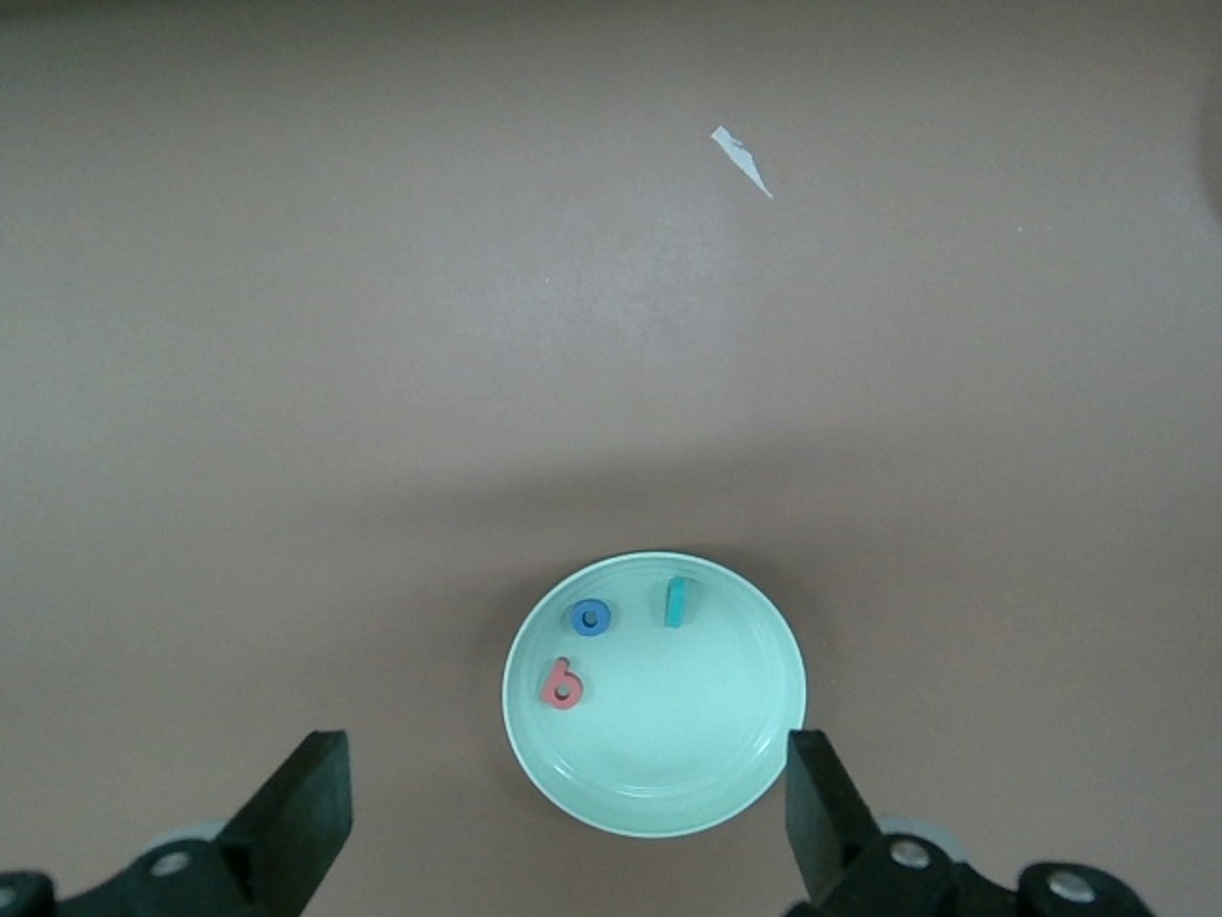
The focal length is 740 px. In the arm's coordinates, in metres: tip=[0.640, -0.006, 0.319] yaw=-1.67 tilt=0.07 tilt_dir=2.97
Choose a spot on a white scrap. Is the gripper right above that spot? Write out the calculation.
White scrap: pixel (728, 142)
Going straight down, the gripper lands at: (604, 481)
Offset right in the picture ~ 0.082 m
Offset up in the picture ~ 0.211 m
Picture right, in the arm's axes = (cos(yaw), sin(yaw)) = (cos(-1.67), sin(-1.67)) = (-0.099, -0.995)
Picture up, in the arm's axes = (-sin(yaw), cos(yaw)) = (0.995, -0.099)
Move = offset right * picture right + offset up * picture up = 0.082 * (-0.099, -0.995) + 0.211 * (0.995, -0.099) = (0.202, -0.102) m
New position = tip + move = (0.640, -0.006) + (0.202, -0.102) = (0.842, -0.108) m
Distance to move = sqrt(0.202**2 + (-0.102)**2) = 0.226 m
Lined up (within 0.02 m)? 0.226 >= 0.02, so no
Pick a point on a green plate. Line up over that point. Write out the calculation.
Green plate: pixel (669, 744)
Going straight down, the gripper lands at: (604, 481)
Offset right in the picture ~ 0.040 m
Offset up in the picture ~ -0.182 m
Picture right, in the arm's axes = (cos(yaw), sin(yaw)) = (cos(-1.67), sin(-1.67)) = (-0.099, -0.995)
Picture up, in the arm's axes = (-sin(yaw), cos(yaw)) = (0.995, -0.099)
Move = offset right * picture right + offset up * picture up = 0.040 * (-0.099, -0.995) + (-0.182) * (0.995, -0.099) = (-0.185, -0.022) m
New position = tip + move = (0.640, -0.006) + (-0.185, -0.022) = (0.455, -0.028) m
Distance to move = sqrt((-0.185)**2 + (-0.022)**2) = 0.186 m
Lined up before moving (within 0.02 m)? 0.186 >= 0.02, so no
